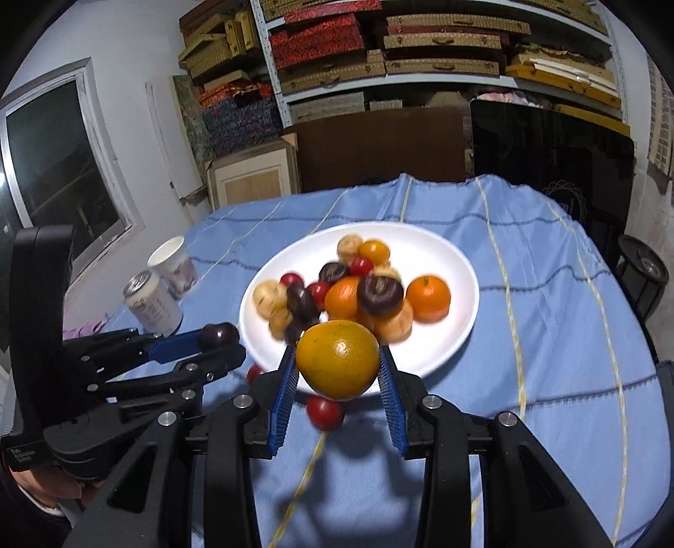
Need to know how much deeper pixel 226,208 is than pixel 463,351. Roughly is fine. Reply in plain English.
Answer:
Around 0.46 meters deeper.
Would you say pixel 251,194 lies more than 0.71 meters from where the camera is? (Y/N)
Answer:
Y
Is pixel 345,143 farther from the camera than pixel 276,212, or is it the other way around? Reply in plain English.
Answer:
Pixel 345,143 is further.
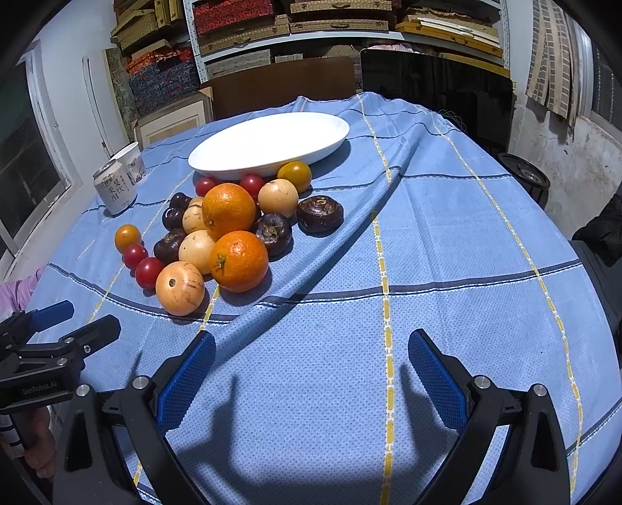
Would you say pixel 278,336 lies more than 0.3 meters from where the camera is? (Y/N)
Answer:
N
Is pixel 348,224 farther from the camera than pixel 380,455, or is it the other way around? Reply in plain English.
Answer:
Pixel 348,224 is further.
